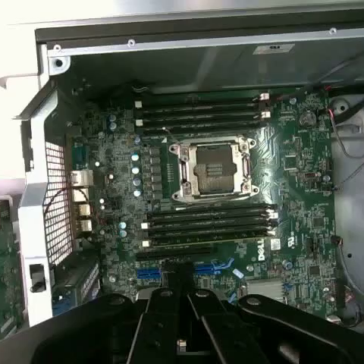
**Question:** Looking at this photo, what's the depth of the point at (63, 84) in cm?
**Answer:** 22 cm

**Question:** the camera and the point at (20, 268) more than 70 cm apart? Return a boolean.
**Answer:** False

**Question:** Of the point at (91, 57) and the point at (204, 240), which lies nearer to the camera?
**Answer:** The point at (91, 57)

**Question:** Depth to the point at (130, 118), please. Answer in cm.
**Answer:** 34 cm

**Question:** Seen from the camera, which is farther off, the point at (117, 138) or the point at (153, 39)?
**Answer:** The point at (117, 138)

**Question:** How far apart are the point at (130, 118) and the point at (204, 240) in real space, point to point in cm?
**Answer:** 17 cm

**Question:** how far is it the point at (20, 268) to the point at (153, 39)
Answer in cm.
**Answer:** 30 cm

